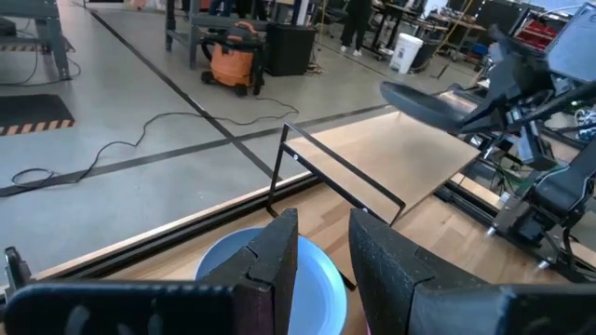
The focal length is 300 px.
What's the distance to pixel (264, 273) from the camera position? ~0.06 m.
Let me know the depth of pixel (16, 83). ~2.23 m.
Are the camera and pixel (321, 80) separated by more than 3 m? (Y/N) Y.
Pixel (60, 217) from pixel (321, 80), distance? ~3.39 m.
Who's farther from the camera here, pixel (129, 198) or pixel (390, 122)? Pixel (129, 198).
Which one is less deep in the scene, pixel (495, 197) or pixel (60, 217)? Pixel (495, 197).
